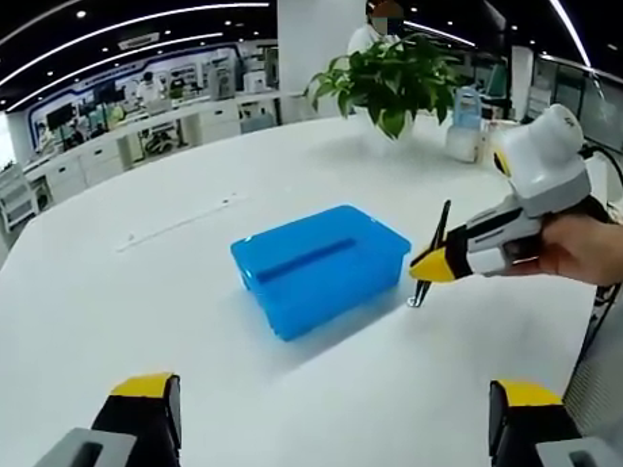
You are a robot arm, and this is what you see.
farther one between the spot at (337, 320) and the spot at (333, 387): The spot at (337, 320)
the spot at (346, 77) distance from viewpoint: 646 millimeters
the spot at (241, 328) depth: 280 millimeters
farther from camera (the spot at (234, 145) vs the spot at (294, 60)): The spot at (294, 60)
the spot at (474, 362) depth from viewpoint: 216 millimeters
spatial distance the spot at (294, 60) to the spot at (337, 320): 3350 millimeters
